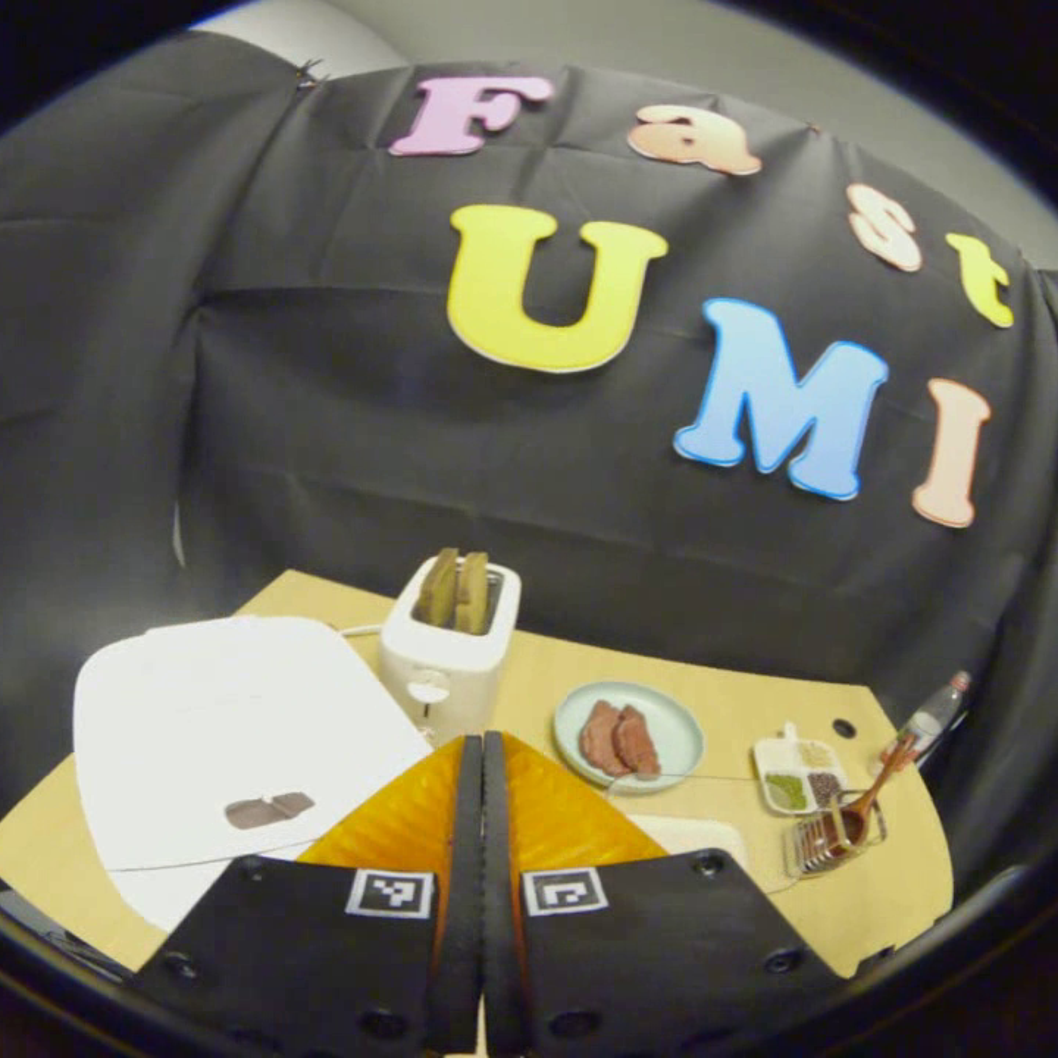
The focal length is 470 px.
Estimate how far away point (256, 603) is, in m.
0.781
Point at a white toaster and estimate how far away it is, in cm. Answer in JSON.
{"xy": [444, 663], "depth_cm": 45.6}
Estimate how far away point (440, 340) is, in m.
0.717
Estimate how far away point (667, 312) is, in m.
0.618
